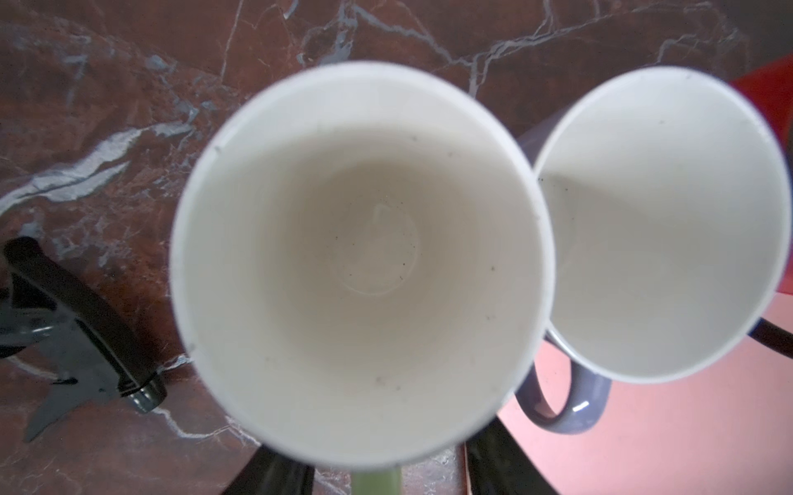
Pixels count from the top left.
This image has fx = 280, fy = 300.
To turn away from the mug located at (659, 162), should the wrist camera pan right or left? Left
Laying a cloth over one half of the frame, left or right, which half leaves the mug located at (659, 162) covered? Right
